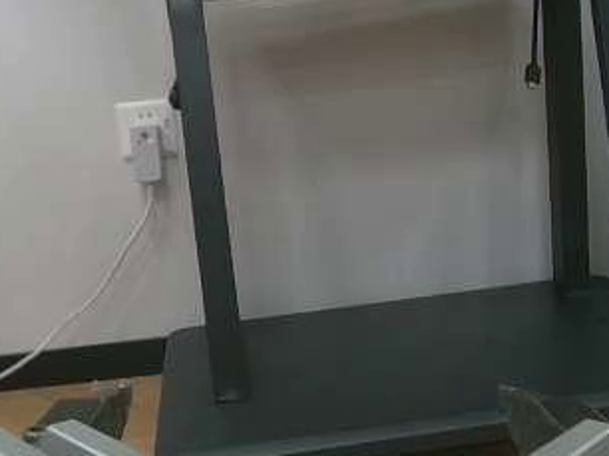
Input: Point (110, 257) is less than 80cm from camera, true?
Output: no
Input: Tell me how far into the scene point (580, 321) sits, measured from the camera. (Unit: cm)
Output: 107.4cm
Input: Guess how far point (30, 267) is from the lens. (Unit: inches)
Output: 48.0in
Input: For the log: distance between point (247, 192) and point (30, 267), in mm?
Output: 363mm
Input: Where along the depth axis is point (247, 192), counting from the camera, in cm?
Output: 122.6cm
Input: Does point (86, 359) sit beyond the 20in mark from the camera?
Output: yes
